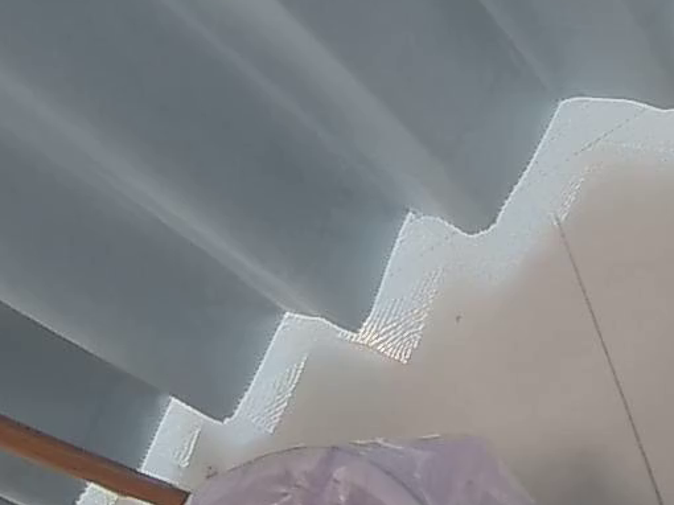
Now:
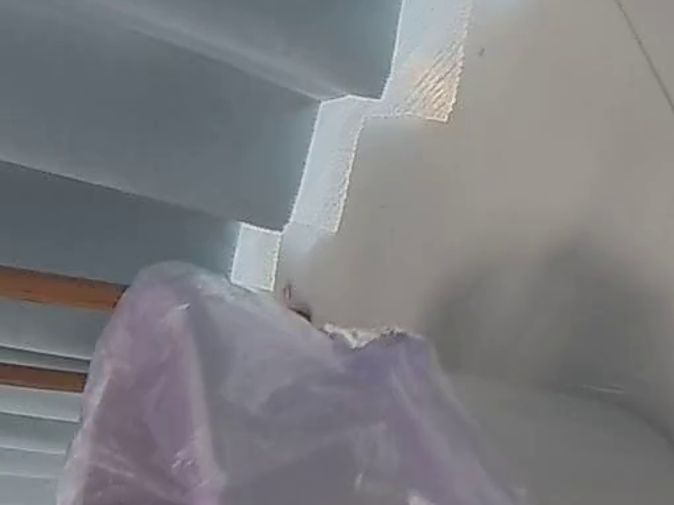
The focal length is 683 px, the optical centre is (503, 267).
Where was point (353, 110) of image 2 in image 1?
[313, 331]
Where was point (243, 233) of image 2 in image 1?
[174, 411]
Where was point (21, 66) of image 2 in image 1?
[25, 206]
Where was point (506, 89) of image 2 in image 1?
[476, 356]
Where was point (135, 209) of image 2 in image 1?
[76, 360]
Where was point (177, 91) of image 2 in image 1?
[160, 270]
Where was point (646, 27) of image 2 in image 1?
[612, 339]
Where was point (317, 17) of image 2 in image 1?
[319, 249]
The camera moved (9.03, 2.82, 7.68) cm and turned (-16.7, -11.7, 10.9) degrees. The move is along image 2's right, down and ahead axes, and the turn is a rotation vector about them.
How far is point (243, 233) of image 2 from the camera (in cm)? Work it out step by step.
Match in image 1: (174, 411)
Lens distortion: too large to triangulate
Estimated depth ≈ 80.2 cm
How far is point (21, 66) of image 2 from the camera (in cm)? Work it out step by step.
Match in image 1: (25, 206)
Lens distortion: too large to triangulate
Estimated depth ≈ 51.4 cm
